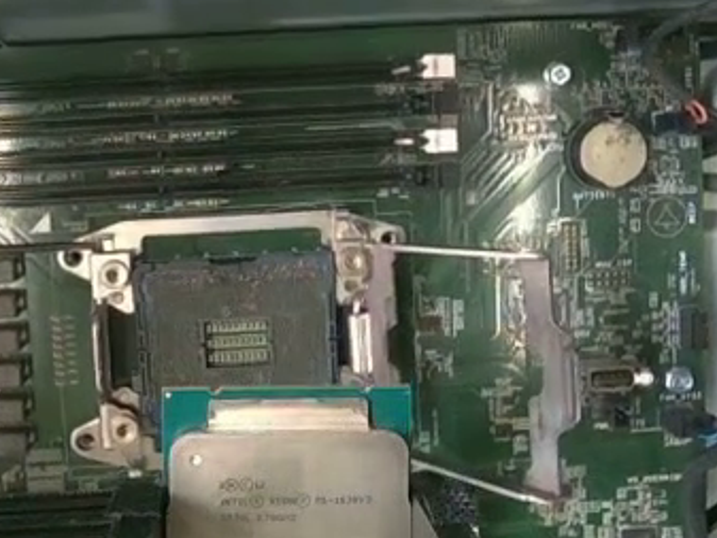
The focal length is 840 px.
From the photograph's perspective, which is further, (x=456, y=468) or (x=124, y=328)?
(x=456, y=468)

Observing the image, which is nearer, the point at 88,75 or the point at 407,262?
the point at 88,75

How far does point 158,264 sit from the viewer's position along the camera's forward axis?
0.245 metres

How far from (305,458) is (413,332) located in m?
0.119

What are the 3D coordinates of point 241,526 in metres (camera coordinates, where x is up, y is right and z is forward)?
(-0.044, -0.020, 0.147)

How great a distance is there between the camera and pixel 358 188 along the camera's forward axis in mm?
251

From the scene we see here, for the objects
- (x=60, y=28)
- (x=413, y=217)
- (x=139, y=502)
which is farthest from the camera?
(x=413, y=217)

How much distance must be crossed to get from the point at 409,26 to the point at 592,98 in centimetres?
6.0

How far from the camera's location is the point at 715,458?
25.6 centimetres

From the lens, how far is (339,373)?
0.259 m

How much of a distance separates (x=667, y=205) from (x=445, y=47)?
0.275 feet

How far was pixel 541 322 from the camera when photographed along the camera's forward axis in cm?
26.9

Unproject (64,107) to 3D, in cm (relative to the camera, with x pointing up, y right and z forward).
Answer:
(4.7, -8.6, 23.6)

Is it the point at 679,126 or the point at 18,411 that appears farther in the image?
the point at 679,126

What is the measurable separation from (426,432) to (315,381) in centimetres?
3.9

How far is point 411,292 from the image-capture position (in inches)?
10.32

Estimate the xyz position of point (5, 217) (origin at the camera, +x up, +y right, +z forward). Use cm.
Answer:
(1.5, -10.5, 23.8)

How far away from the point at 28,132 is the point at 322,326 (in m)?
0.104

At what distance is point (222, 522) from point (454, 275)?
0.441 feet

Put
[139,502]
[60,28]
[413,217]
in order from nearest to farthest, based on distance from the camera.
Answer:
[139,502] < [60,28] < [413,217]

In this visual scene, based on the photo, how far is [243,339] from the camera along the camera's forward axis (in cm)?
25.2

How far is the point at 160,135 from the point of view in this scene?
0.241 m

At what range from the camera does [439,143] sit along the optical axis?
239mm
